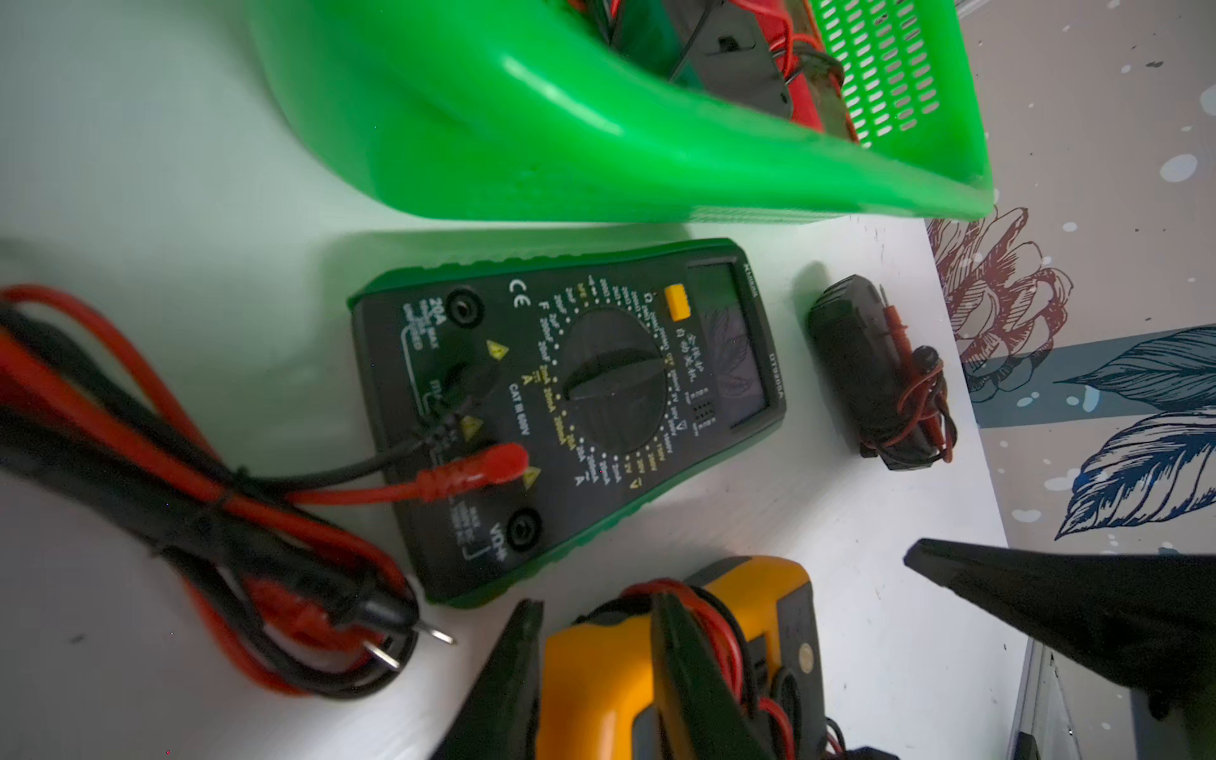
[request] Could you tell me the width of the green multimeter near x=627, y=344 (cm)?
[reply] Around 7.7 centimeters, I'd say.
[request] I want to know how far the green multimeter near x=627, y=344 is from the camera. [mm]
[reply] 141 millimeters, roughly.
